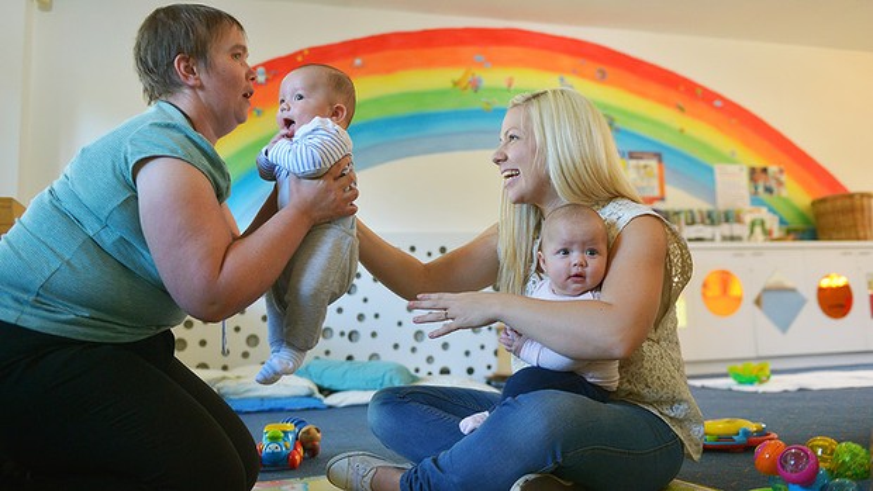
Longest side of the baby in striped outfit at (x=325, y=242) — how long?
0.65 m.
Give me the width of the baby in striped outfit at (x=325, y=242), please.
0.16 m.
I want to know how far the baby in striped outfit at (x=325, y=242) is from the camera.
2.47 m.
